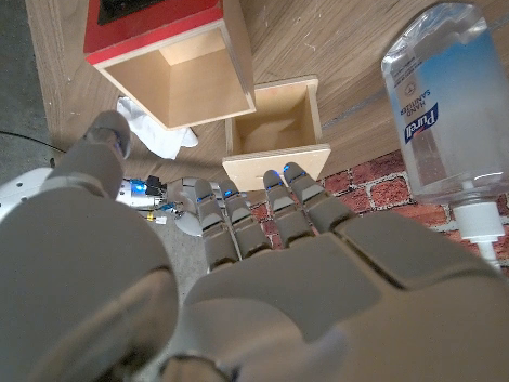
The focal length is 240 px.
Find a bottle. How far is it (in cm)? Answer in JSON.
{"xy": [470, 158], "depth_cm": 22.2}
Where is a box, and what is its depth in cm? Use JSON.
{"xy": [273, 136], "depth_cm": 46.8}
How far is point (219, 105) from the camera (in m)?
0.278
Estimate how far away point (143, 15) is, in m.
0.177
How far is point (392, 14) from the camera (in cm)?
26.9
